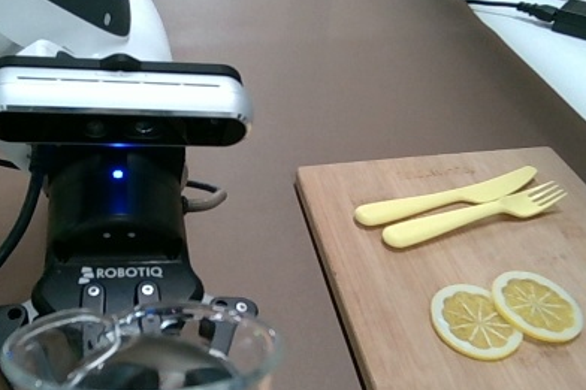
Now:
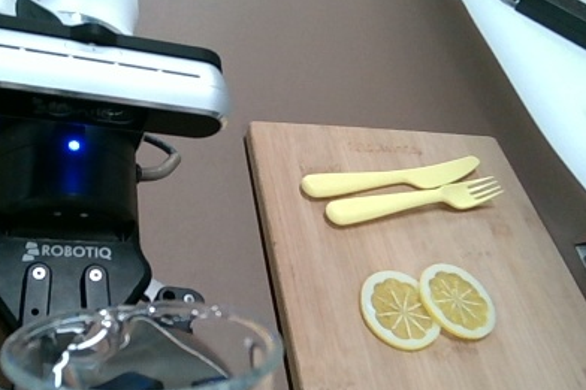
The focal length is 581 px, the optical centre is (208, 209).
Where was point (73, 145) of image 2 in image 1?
[117, 174]
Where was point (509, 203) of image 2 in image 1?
[577, 206]
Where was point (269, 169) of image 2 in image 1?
[321, 206]
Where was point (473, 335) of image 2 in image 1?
[560, 338]
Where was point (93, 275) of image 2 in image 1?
[145, 290]
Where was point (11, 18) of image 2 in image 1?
[49, 59]
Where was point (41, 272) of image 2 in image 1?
[95, 290]
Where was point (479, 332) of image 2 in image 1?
[567, 334]
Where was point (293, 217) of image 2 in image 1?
[351, 247]
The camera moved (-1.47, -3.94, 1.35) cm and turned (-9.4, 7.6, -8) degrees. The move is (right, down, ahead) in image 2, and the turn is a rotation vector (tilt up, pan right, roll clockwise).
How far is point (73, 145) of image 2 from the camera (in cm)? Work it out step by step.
In image 1: (117, 174)
Lens distortion: small
Corrected for the turn = (117, 174) rotated by (9.4, -7.6, 8) degrees = (46, 55)
Shift in y = 55 − 145 = -90 px
Pixels from centre = 55 − 209 = -154 px
Depth = (focal length × move down − pixels from centre × move ahead) ÷ shift = (581 × (-3.94) − (-154) × 1.35) ÷ (-90) = (-2289.14 − (-207.9)) ÷ (-90) = -2081.24 ÷ (-90) = 23.1 cm
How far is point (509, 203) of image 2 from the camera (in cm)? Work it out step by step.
In image 1: (577, 206)
Lens distortion: small
Corrected for the turn = (577, 206) rotated by (9.4, -7.6, 8) degrees = (482, 157)
Shift in y = 157 − 203 = -46 px
Pixels from centre = 157 − 209 = -52 px
Depth = (focal length × move down − pixels from centre × move ahead) ÷ shift = (581 × (-3.94) − (-52) × 1.35) ÷ (-46) = (-2289.14 − (-70.2)) ÷ (-46) = -2218.94 ÷ (-46) = 48.2 cm
